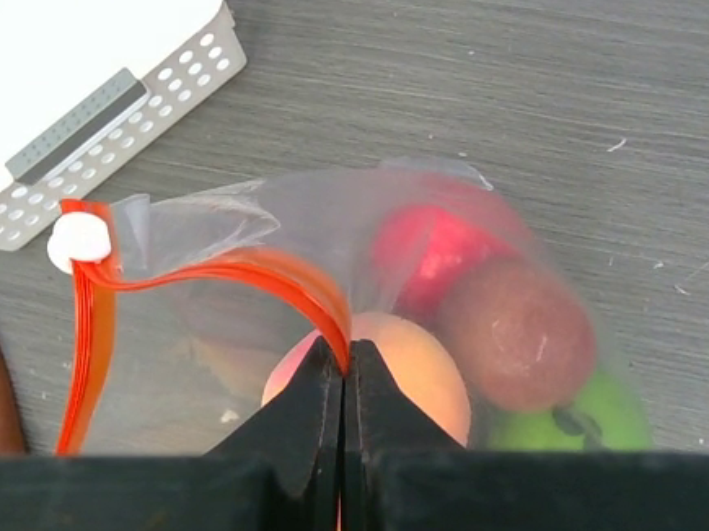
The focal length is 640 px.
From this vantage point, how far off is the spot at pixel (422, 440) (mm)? approx. 86 millimeters
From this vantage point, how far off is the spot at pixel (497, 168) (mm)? approx. 375 millimeters
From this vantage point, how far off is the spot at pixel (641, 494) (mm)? approx. 33 millimeters
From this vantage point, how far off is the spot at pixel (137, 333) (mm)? approx. 398 millimeters
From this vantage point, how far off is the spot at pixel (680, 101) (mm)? approx. 370 millimeters
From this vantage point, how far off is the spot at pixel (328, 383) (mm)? approx. 113 millimeters
